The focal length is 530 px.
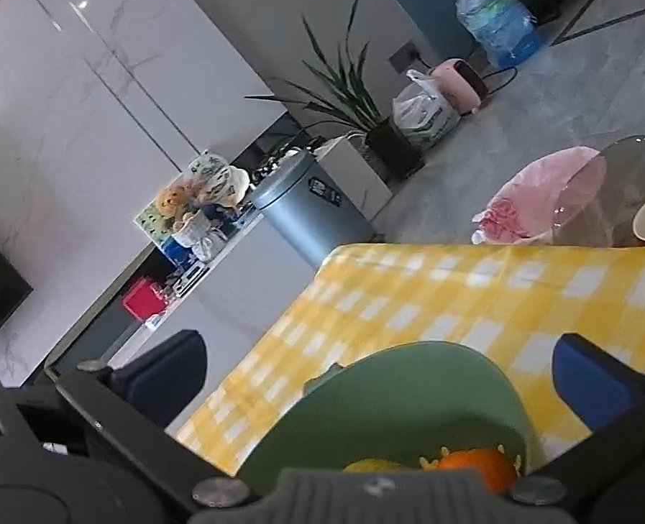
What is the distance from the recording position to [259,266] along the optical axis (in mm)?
1809

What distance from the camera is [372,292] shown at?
1.808 ft

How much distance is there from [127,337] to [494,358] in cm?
178.7

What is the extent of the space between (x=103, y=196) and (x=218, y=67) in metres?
0.659

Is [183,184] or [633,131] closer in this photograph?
[633,131]

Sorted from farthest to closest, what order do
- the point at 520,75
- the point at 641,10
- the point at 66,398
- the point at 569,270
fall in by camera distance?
the point at 520,75 → the point at 641,10 → the point at 569,270 → the point at 66,398

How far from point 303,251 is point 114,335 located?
81.1cm

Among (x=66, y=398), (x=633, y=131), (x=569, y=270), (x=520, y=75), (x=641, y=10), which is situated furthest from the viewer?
(x=520, y=75)

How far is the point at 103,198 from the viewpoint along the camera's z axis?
1846mm

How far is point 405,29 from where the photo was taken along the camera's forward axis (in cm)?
225.8

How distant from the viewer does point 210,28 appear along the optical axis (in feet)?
6.384

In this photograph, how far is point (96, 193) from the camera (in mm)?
1834

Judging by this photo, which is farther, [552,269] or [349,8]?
[349,8]

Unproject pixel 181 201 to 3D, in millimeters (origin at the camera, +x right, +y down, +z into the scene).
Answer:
(-512, -210, 1903)

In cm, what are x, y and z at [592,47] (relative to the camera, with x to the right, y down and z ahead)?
(98.7, -78.1, 169.2)

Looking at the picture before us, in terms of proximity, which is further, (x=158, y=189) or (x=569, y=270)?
(x=158, y=189)

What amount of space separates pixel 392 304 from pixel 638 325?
0.871ft

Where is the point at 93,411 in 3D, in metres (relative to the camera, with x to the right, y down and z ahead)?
(-0.037, 0.024, 0.078)

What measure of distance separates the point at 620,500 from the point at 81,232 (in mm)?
1995

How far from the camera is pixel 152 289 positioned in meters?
1.825

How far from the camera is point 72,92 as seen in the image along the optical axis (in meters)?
1.768

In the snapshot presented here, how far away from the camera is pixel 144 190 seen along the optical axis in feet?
6.258

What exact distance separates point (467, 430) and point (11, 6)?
83.73 inches
